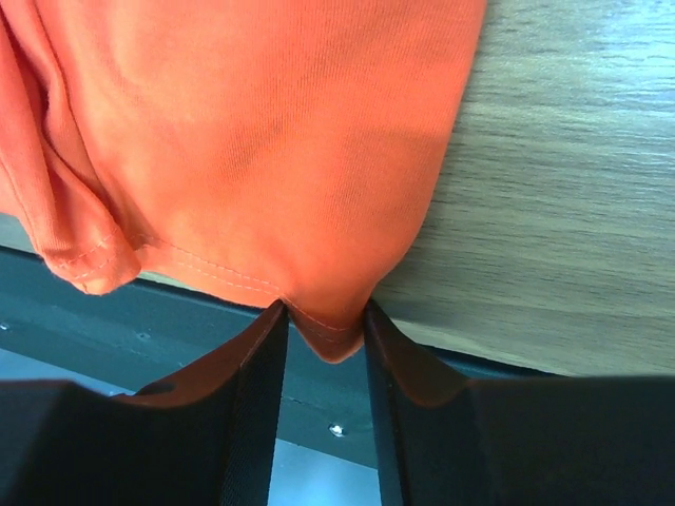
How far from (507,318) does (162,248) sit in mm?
121

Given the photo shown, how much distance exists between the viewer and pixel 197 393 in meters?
0.07

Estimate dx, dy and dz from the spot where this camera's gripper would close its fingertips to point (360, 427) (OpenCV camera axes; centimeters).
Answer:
(1.6, 6.9, 6.4)

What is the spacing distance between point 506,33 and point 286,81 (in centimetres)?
4.7

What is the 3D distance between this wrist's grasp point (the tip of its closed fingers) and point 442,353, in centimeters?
4.7

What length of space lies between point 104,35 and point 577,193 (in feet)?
0.39

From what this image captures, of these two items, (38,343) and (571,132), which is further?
(38,343)

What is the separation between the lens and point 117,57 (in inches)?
4.03

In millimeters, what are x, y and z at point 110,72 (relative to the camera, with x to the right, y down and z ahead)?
(-60, -47, 106)

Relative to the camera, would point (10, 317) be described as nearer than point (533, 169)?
No

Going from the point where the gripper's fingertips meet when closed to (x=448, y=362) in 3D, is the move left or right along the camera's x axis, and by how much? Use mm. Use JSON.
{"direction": "right", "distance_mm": 46}

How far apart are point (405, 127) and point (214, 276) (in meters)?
0.09

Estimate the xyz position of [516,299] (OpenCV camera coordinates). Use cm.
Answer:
(5.3, 1.4, 12.5)

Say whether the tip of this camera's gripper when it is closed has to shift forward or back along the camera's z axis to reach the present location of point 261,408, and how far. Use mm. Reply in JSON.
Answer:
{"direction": "back", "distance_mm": 52}

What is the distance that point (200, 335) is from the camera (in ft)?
0.67

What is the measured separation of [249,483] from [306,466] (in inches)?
8.22

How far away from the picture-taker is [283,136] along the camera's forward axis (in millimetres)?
105

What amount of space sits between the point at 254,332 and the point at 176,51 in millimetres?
73

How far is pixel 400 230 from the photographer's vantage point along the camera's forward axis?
0.11 m

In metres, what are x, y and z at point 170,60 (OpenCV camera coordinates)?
(-0.041, -0.047, 0.100)

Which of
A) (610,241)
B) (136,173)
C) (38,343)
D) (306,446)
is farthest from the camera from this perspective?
(38,343)

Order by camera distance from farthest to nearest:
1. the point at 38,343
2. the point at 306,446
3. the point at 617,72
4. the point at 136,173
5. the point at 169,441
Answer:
the point at 38,343, the point at 306,446, the point at 136,173, the point at 617,72, the point at 169,441

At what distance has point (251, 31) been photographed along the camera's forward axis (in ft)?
0.29

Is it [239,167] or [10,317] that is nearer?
[239,167]

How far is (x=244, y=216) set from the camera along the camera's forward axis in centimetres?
12.8

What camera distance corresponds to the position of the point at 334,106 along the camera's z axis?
3.75 inches

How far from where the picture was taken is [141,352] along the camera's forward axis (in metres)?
0.24
